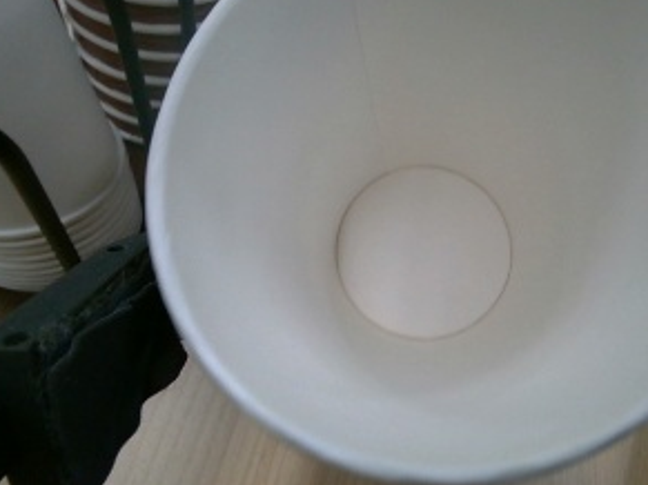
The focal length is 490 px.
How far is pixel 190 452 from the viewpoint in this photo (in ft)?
0.68

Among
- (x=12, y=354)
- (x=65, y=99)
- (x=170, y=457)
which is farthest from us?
(x=170, y=457)

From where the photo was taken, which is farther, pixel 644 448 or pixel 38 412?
pixel 644 448

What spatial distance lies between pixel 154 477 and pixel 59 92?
0.15 m

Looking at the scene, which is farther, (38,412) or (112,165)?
(112,165)

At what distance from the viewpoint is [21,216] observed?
0.18 m

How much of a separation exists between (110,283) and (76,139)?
12.7 centimetres

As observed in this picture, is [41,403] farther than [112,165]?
No

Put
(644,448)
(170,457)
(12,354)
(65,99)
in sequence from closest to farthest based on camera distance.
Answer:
(12,354)
(65,99)
(170,457)
(644,448)

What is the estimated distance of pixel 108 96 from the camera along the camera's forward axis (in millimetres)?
252

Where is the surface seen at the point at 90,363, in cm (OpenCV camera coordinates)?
(-3.2, 1.7, 6.9)

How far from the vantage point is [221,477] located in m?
0.20

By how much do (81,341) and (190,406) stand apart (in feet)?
0.53

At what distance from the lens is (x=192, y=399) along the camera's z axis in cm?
21.8

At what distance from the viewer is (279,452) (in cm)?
20.9

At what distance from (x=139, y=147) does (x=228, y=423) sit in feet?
0.51

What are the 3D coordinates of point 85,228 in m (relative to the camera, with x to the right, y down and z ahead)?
(-0.095, -0.006, 0.203)

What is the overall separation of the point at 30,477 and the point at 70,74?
144mm

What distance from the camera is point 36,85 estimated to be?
0.16m

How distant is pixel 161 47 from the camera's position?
0.22m

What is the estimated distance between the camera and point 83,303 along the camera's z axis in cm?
7.0

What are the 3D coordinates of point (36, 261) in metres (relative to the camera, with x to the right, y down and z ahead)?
(-0.113, 0.007, 0.203)

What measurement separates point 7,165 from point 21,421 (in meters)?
0.10
